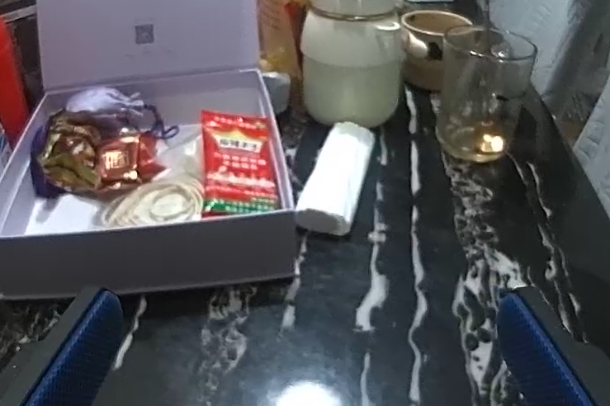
[request] Is the white folded cloth seen at 338,177 too wide to fit between the fingers when they open to 0.018 metres? True or false?
[reply] true
[request] In the picture, would the purple drawstring pouch be moved right or left to get to the red sachet?
[reply] right
[request] If the red sachet stays put, which way does the white folded cloth seen at 338,177 go to reach it, right or left?
[reply] left
[request] In relation to the red sachet, is the open lilac gift box seen at 132,256 right or left in the image?
[reply] left
[request] To get the open lilac gift box seen at 132,256 to the purple drawstring pouch, which way does it have to go in the frame: down or up?
[reply] up
[request] Toward the red sachet in the image: is the open lilac gift box seen at 132,256 moved up or down?
[reply] up
